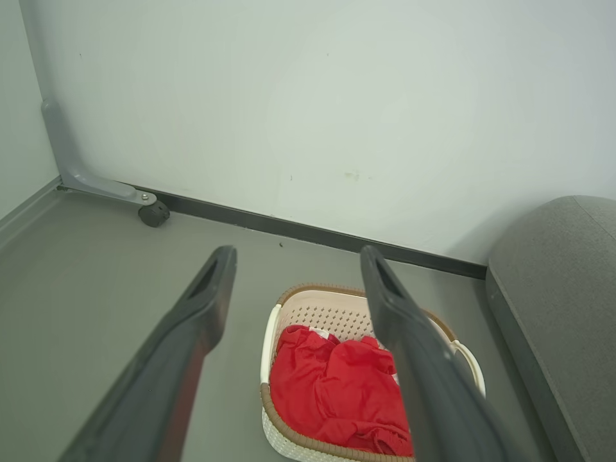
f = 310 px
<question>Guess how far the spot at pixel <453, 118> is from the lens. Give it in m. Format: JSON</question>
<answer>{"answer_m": 0.602}</answer>
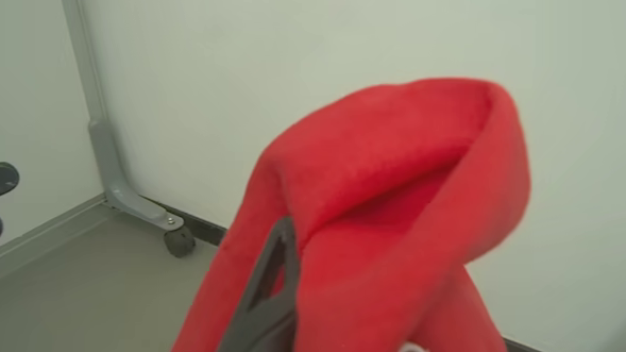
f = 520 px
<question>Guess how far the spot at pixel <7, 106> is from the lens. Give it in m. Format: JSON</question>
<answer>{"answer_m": 0.892}</answer>
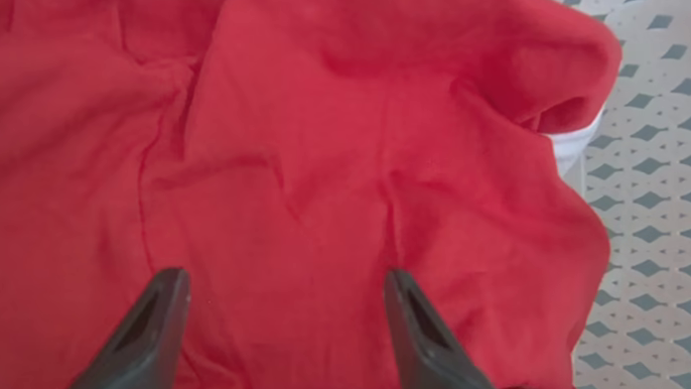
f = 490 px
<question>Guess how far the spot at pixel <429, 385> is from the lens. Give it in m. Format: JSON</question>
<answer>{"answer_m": 0.084}</answer>
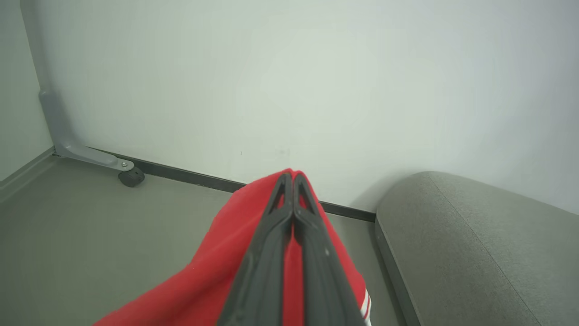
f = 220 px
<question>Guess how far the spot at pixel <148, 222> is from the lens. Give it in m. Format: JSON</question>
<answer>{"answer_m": 0.586}</answer>
